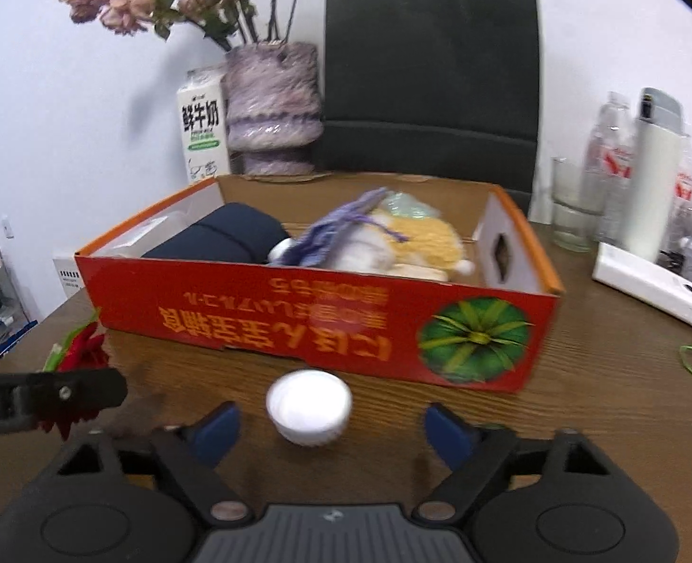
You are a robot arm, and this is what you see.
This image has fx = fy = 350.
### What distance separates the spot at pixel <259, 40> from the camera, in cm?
36.1

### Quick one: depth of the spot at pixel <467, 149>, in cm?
37.0

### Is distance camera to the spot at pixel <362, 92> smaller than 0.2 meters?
nope

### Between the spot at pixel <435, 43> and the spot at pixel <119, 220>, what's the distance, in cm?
75.8

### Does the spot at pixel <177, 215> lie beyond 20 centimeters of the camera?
yep

